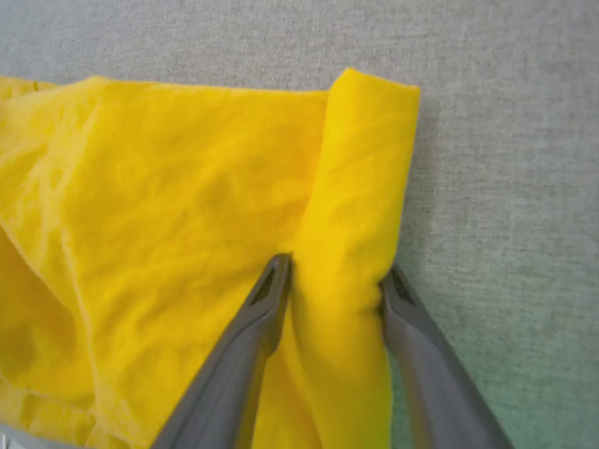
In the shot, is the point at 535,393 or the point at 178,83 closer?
the point at 535,393

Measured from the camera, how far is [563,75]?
3.31 inches

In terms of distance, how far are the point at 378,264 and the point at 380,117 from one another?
4.4 cm

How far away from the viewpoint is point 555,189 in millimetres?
81

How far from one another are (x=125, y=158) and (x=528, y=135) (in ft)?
0.42

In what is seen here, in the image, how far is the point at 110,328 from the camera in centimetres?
10.1

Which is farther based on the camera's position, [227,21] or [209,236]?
[227,21]

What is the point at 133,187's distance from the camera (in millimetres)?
104

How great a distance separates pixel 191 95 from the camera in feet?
0.35

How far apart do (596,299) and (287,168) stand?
10.0cm

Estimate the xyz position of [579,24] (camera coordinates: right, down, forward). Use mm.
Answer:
(89, -64, 85)

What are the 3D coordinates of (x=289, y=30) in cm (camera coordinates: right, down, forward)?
(-0.4, -7.9, 12.4)

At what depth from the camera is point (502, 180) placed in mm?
87

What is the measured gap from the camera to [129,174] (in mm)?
104

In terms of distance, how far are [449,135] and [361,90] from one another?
0.03 metres

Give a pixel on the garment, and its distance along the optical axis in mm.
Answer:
(154, 206), 103 mm

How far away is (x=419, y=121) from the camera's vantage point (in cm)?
9.9

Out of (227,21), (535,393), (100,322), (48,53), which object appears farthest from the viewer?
(48,53)
